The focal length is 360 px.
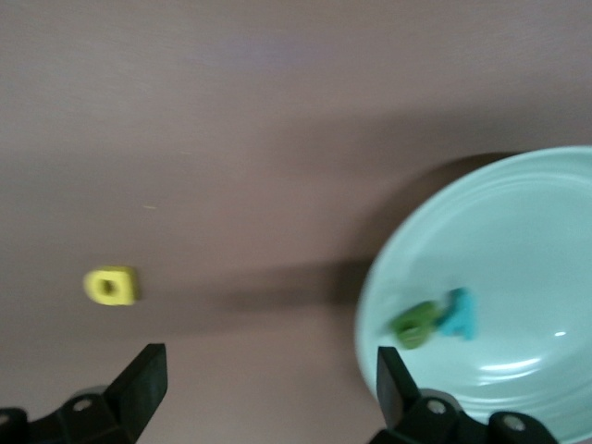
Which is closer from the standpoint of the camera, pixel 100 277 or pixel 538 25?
pixel 538 25

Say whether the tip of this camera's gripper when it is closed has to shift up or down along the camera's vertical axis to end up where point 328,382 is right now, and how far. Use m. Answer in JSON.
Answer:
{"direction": "down", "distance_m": 0.052}

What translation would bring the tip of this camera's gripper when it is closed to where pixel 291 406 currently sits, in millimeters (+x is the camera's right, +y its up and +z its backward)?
(6, -73, -94)

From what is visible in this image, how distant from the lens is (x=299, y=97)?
0.19 metres

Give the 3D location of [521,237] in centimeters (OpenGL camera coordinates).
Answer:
(13.0, -0.8, -20.7)

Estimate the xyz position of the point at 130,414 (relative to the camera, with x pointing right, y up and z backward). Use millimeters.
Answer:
(-56, -64, -118)

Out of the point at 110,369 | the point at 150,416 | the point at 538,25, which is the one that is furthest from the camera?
the point at 110,369

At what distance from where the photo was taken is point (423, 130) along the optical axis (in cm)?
19.4

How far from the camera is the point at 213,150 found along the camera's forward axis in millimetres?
199

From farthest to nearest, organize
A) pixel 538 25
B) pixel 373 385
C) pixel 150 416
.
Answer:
pixel 373 385 → pixel 538 25 → pixel 150 416

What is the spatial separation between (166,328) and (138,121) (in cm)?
13.3

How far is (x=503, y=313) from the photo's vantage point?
0.22 metres

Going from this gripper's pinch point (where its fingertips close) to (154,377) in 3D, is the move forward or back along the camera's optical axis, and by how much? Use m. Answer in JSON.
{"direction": "back", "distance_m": 0.027}

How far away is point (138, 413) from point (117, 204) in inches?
4.99

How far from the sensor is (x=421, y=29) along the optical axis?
0.18 m

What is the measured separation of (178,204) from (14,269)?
11.8 cm

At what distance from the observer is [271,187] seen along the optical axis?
20.5 centimetres

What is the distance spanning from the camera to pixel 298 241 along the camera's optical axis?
0.708 feet

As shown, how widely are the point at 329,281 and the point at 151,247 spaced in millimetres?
112

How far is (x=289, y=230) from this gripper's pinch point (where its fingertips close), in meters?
0.07

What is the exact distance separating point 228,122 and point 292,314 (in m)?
0.12

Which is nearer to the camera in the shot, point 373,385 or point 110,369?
point 373,385

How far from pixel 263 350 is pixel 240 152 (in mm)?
133

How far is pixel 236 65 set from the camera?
18.5cm

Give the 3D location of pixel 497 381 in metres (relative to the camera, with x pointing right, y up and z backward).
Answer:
(0.134, -0.107, -0.240)

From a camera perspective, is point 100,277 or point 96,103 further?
point 100,277

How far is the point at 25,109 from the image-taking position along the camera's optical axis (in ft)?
0.63
